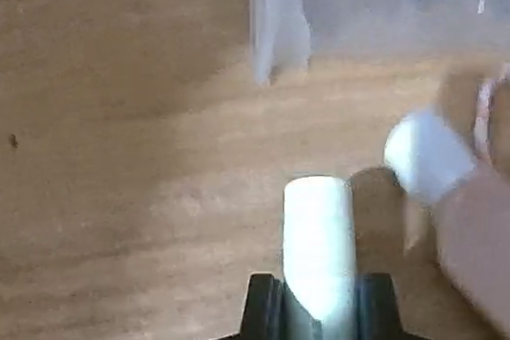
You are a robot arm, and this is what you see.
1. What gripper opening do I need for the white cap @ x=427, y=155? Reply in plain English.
Just about 2.1 centimetres.
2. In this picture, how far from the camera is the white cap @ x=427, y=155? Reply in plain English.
15.7 centimetres, roughly.
